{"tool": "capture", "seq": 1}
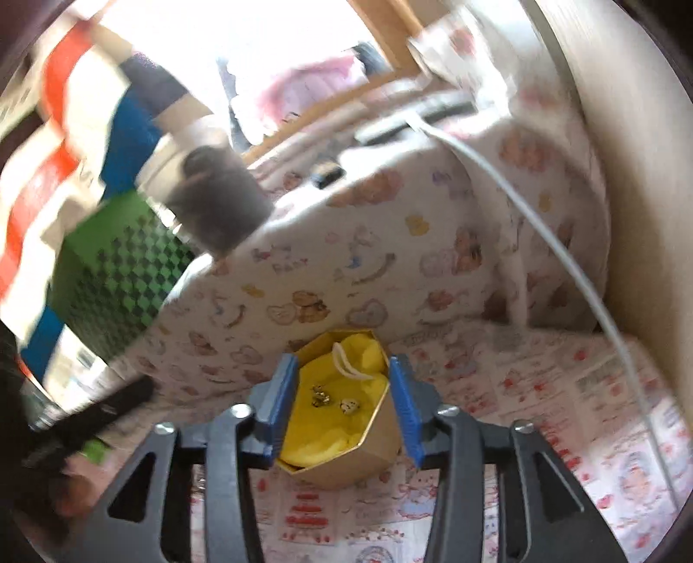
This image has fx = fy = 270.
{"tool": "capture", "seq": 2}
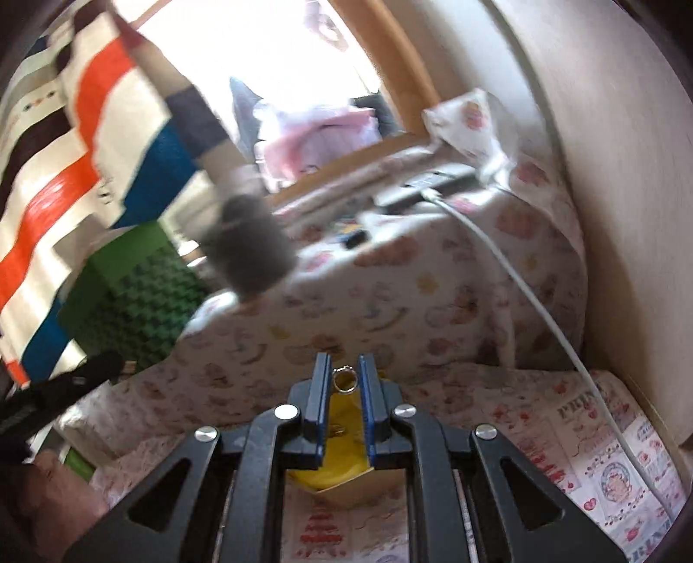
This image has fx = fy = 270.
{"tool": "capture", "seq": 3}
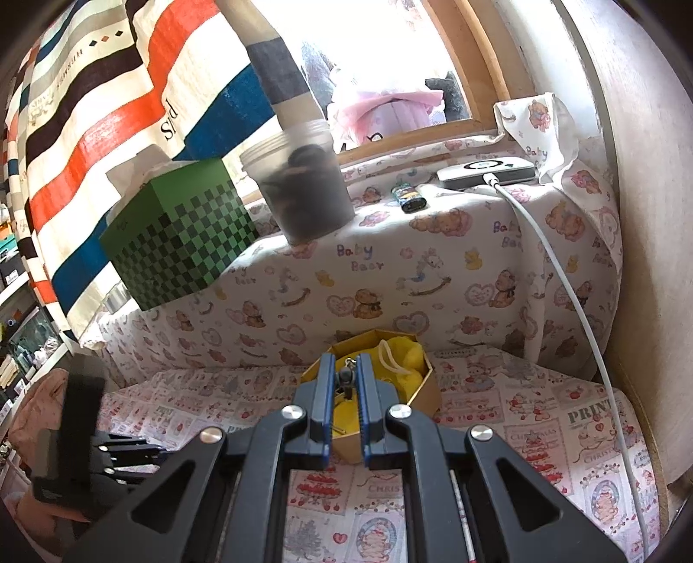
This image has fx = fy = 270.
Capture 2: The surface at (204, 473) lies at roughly 5.0 centimeters from the camera.
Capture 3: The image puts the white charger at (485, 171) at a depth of 19.5 centimeters.
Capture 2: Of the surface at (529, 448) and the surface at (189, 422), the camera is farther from the surface at (189, 422).
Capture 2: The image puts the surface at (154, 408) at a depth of 29.9 centimeters.
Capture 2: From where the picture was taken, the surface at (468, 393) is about 21.2 centimeters away.
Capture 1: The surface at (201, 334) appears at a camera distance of 23.8 centimeters.
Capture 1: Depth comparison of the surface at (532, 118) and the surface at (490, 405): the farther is the surface at (490, 405).
